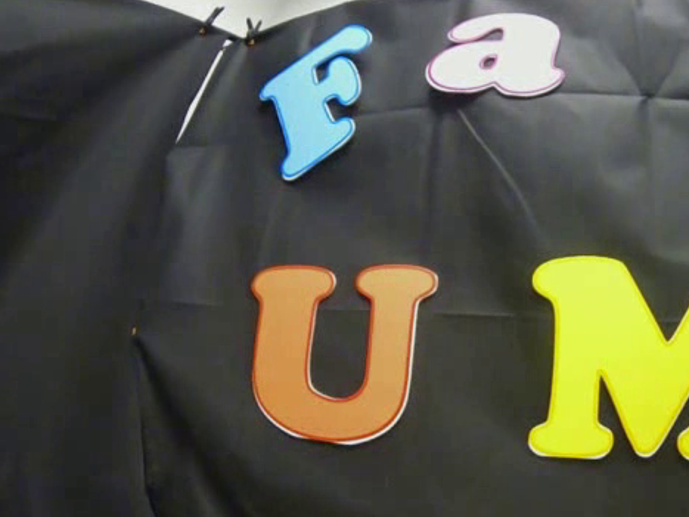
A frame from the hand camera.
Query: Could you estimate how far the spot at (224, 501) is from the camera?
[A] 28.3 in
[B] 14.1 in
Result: [A]
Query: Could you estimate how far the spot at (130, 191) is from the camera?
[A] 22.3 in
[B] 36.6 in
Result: [B]
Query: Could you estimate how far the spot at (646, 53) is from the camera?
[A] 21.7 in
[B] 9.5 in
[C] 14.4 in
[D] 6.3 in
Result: [A]
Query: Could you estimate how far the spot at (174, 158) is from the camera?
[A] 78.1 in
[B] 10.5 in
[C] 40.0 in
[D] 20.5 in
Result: [C]
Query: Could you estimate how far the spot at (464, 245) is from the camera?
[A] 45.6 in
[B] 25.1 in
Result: [B]
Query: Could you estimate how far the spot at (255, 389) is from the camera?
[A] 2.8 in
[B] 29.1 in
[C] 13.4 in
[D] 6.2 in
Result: [B]
